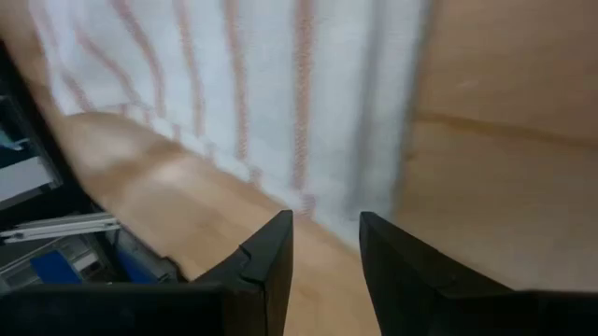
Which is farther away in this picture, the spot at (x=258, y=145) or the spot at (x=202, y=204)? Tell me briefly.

It's the spot at (x=202, y=204).

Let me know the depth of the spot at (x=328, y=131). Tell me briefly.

Estimated at 10.8 cm.

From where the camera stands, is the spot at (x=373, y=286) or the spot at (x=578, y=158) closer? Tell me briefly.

The spot at (x=578, y=158), it seems.

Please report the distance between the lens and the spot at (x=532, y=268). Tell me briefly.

Its depth is about 8.5 cm.

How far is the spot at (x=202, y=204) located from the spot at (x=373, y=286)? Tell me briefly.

Just about 14.9 cm.

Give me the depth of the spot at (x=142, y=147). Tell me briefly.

I'd say 23.2 cm.

